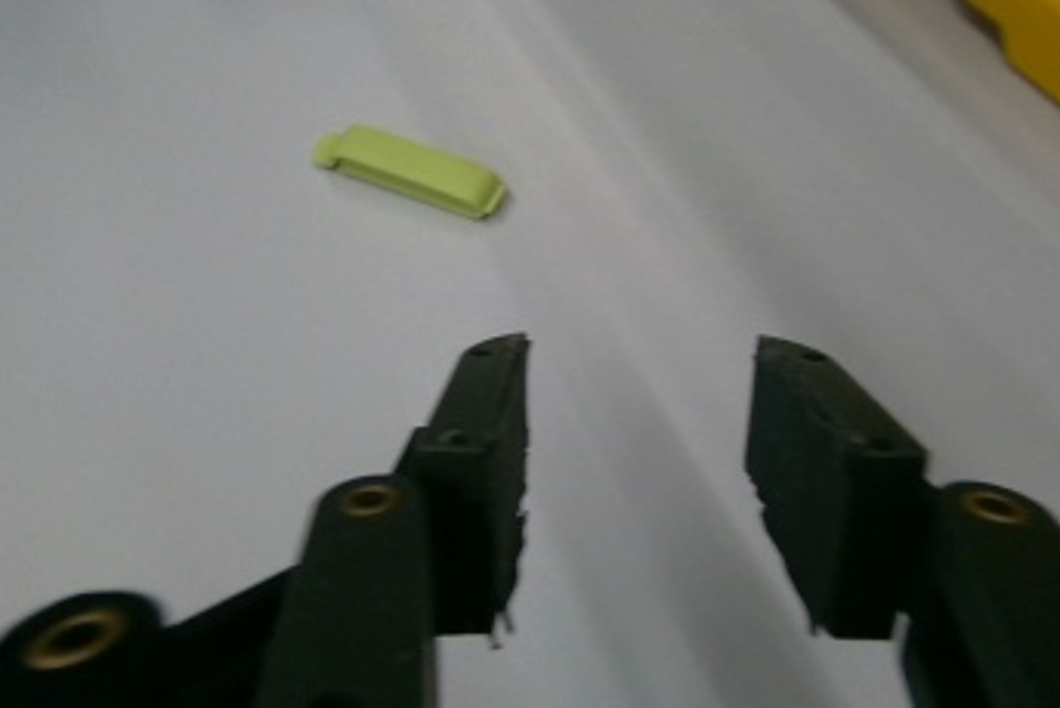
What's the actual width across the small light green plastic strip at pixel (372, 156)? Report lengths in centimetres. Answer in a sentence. The true width of the small light green plastic strip at pixel (372, 156) is 1.6 cm.
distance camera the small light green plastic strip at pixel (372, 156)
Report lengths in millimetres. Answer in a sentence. Looking through the camera, the small light green plastic strip at pixel (372, 156) is about 204 mm away.
